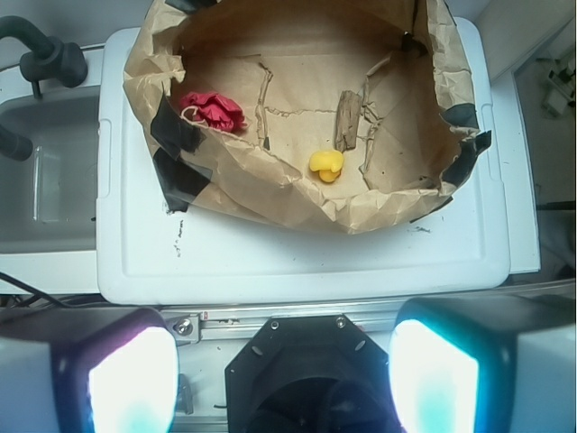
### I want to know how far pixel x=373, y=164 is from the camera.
roughly 30.0 centimeters

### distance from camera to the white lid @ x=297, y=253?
roughly 29.6 centimeters

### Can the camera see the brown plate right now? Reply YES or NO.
NO

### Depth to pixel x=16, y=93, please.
roughly 33.8 centimeters

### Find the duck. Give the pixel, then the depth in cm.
x=325, y=164, 28.2 centimeters

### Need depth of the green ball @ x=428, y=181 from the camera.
I'd need a view that shows the green ball, and this one doesn't.

